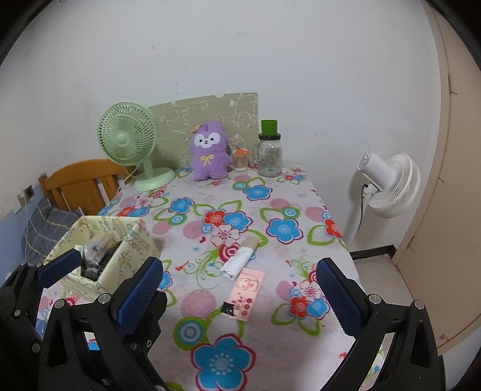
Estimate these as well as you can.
1. To photograph it on a seamless paper sweep, which of the pink packet @ (237, 307) or the purple plush toy would need the shorter sheet?
The pink packet.
2. In the camera image, which way should you move to go from the purple plush toy toward the green desk fan, left or right?
Left.
3. Suppose the picture is spun 180°: on which side of the green desk fan does the pink packet @ (237, 307) land, left or right?
Left.
4. With image rows numbered from the top starting at zero, is the row number of the purple plush toy smaller than that of the pink packet @ (237, 307)?
Yes.
5. If the purple plush toy gets picked up only if it is not closer to the camera than the pink packet @ (237, 307), does the purple plush toy get picked up?
Yes.
